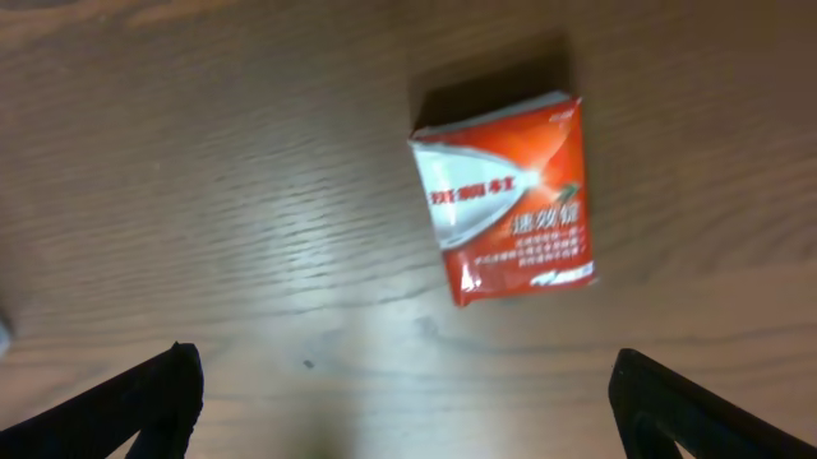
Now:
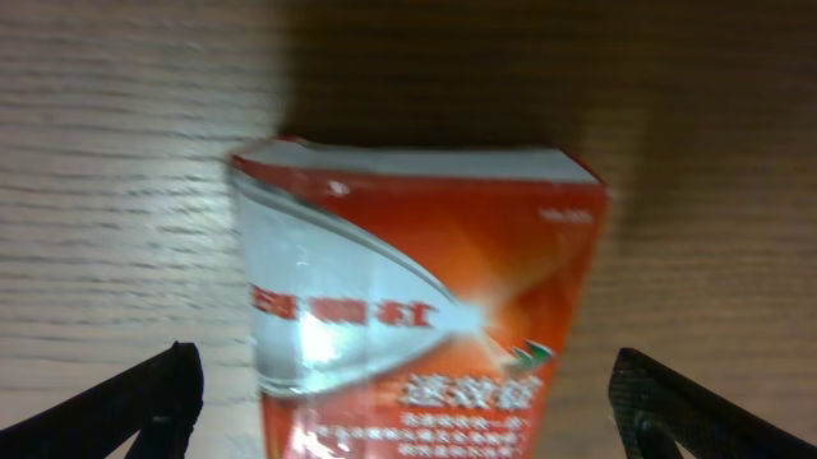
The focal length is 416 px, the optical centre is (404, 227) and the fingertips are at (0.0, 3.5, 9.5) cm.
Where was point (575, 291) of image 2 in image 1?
[577, 150]
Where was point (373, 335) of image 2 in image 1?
[490, 200]
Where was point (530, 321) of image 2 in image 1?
[561, 172]
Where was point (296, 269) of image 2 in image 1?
[449, 177]
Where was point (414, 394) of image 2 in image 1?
[516, 228]
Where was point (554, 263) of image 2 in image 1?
[562, 139]
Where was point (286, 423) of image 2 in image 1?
[458, 263]
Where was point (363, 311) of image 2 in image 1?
[483, 188]
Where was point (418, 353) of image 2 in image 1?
[513, 204]
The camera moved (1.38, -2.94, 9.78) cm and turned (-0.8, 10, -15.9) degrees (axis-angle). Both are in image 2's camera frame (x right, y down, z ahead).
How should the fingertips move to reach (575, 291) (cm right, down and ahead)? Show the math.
Match in image 1: (577, 150)
Lens distortion: small
Without the rotation = (577, 150) rotated by (0.8, -10, 15.9) degrees = (512, 187)
Shift in y = 187 - 291 = -104 px
Pixels from centre = 187 - 227 = -40 px
Depth = (focal length * move down - pixels from centre * move ahead) / shift = (416 * (-2.94) - (-40) * 9.78) / (-104) = (-1223.04 - (-391.2)) / (-104) = -831.84 / (-104) = 8.0 cm
Right of the camera = (x - centre x) * depth / focal length = (575 - 404) * 8.0 / 416 = 3.3 cm
Down from the camera = (y - centre y) * depth / focal length = (291 - 227) * 8.0 / 416 = 1.2 cm
Offset = (right, down, depth) - fingertips = (3.3, 1.2, 8.0) - (0.0, 3.5, 9.5) = (3.3, -2.3, -1.5) cm
Would the fingertips close on that exact spot? no
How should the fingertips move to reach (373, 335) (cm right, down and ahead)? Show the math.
Match in image 1: (490, 200)
Lens distortion: small
Without the rotation = (490, 200) rotated by (0.8, -10, 15.9) degrees = (422, 209)
Shift in y = 209 - 335 = -126 px
Pixels from centre = 209 - 227 = -18 px
Depth = (focal length * move down - pixels from centre * move ahead) / shift = (416 * (-2.94) - (-18) * 9.78) / (-126) = (-1223.04 - (-176.04)) / (-126) = -1047 / (-126) = 8.3 cm
Right of the camera = (x - centre x) * depth / focal length = (373 - 404) * 8.3 / 416 = -0.6 cm
Down from the camera = (y - centre y) * depth / focal length = (335 - 227) * 8.3 / 416 = 2.2 cm
Offset = (right, down, depth) - fingertips = (-0.6, 2.2, 8.3) - (0.0, 3.5, 9.5) = (-0.6, -1.3, -1.2) cm
Would the fingertips close on that exact spot? maybe
